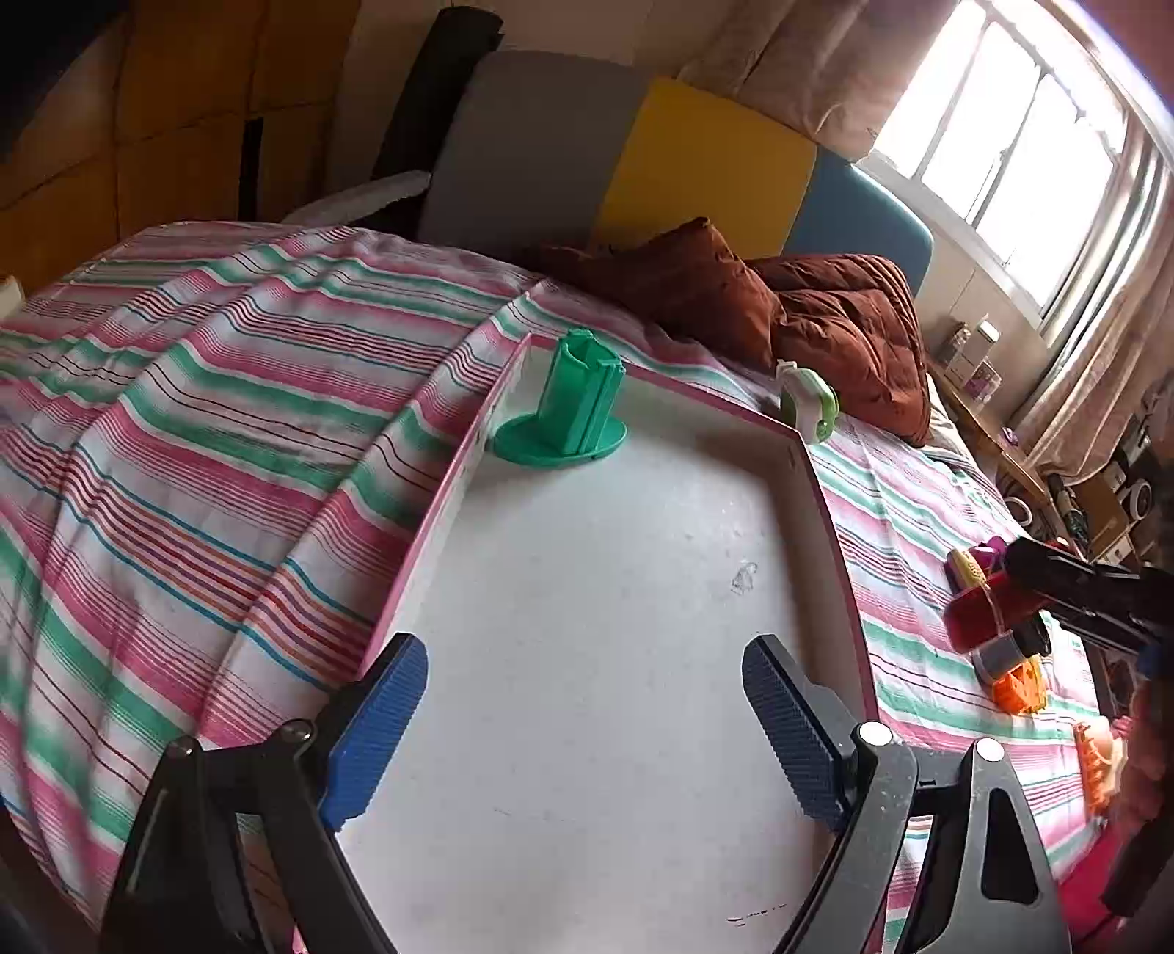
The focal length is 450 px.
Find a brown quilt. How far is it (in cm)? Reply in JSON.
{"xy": [850, 323], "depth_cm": 43.7}
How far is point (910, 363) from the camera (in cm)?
45.7
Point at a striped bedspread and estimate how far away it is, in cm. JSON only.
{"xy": [234, 415], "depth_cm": 19.2}
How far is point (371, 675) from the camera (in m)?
0.088
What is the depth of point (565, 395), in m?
0.205
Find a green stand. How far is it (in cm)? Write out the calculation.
Location: (572, 428)
Edges: (538, 467), (616, 354)
Span in the image = sqrt((616 - 538)^2 + (467 - 354)^2) = 137 px
True span: about 6.6 cm
Depth = focal length * true span / span in the image = 450 * 6.6 / 137 = 21.7 cm
